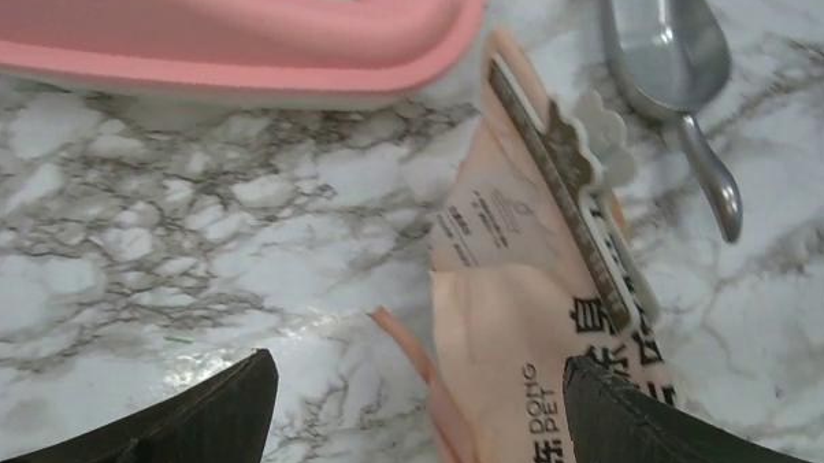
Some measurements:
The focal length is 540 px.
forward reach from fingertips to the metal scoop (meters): 0.32
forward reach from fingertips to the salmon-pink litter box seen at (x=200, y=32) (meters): 0.19
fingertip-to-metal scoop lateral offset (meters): 0.18 to the right
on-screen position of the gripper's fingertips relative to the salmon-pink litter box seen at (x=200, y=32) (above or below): below
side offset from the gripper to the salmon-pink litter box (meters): 0.11 to the left
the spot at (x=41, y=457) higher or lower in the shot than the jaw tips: lower
